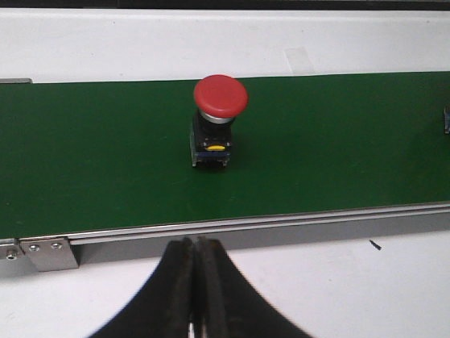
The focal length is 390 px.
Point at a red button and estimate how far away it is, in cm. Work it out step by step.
Pixel: (220, 94)
Edges: (194, 95), (247, 95)
Apparent span = 247 − 194 = 53 px
Physical span ≈ 3.7 cm
Distance = focal length × physical span ÷ apparent span = 390 × 3.7 ÷ 53 = 27.2 cm
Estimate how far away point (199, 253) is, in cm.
10.9
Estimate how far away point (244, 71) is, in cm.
48.8
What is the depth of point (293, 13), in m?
0.56
